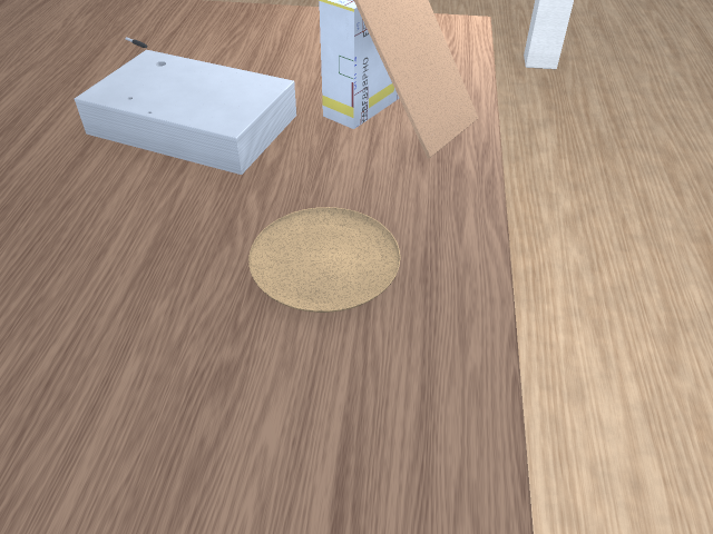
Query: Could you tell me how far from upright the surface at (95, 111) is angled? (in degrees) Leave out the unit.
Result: 0
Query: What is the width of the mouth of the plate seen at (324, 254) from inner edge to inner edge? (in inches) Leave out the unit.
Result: 5.5
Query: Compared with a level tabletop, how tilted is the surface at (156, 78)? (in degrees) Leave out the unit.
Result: 0
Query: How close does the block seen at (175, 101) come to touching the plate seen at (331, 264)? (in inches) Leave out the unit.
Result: 3.9
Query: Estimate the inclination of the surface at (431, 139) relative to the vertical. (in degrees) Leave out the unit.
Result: 35
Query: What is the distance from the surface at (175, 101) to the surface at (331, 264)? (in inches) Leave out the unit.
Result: 11.4
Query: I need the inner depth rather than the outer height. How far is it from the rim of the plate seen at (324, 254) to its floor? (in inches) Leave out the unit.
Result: 0.3
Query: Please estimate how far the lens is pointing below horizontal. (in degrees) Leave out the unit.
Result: 44
